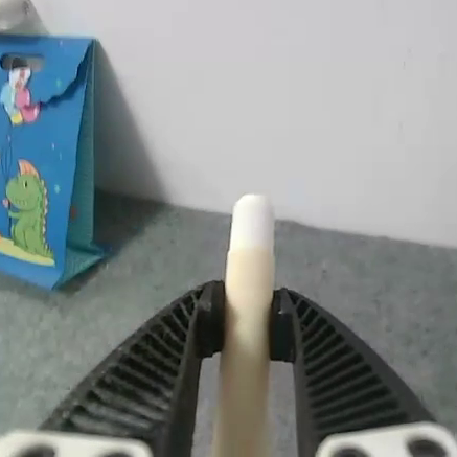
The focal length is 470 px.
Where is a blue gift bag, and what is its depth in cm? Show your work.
Position in the image: (27, 172)
Edge pixels: (27, 280), (36, 37)
Size in the image = √((36 − 27)² + (280 − 37)²) = 243 px
Real size ≈ 26.3 cm
Distance from the camera = focal length × real size / size in the image = 470 × 26.3 / 243 = 50.9 cm
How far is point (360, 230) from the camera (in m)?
0.490
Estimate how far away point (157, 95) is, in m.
0.501
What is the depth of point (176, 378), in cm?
9.0
